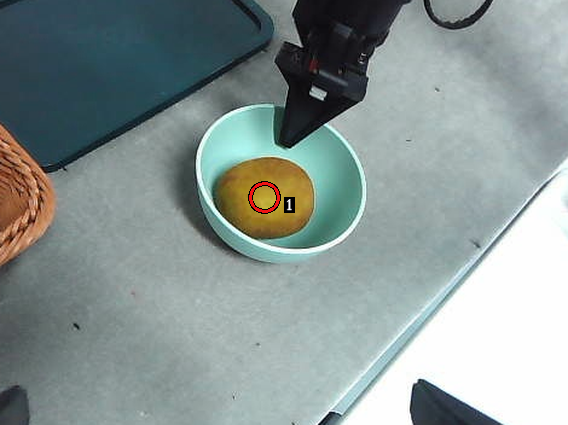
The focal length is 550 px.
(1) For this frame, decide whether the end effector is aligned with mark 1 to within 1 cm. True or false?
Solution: false
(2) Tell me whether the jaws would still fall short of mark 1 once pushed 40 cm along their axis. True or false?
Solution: false
